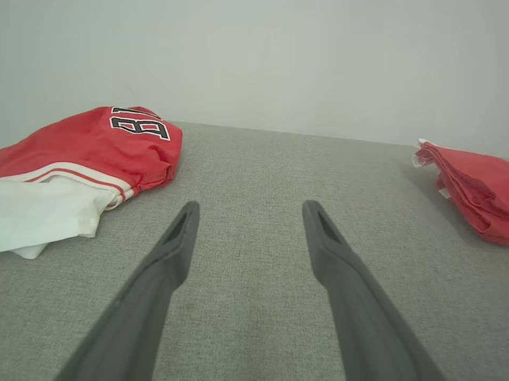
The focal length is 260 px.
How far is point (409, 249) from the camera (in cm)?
24.0
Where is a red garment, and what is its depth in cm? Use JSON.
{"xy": [112, 147], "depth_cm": 26.8}
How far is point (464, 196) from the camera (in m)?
0.263
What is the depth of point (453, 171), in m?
0.282
